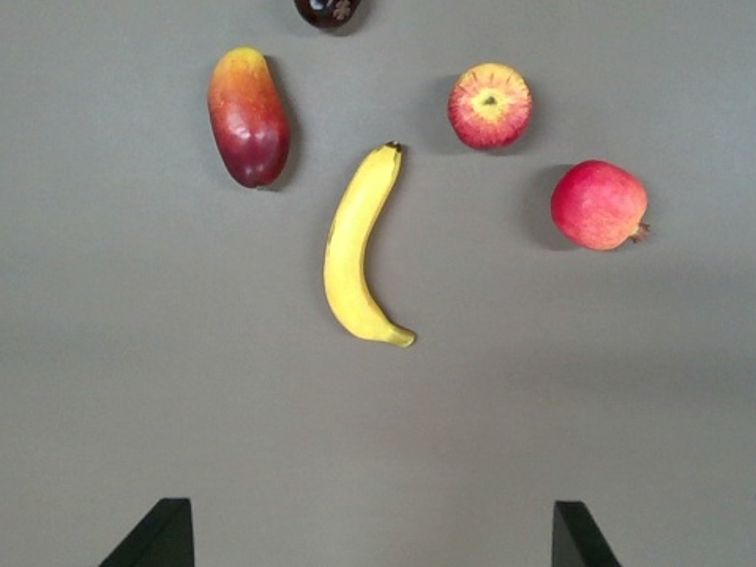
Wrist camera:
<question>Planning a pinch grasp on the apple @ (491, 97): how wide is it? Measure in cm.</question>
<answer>Approx. 6.9 centimetres</answer>
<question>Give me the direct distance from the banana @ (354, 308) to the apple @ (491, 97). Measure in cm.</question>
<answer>Approx. 22.5 centimetres</answer>
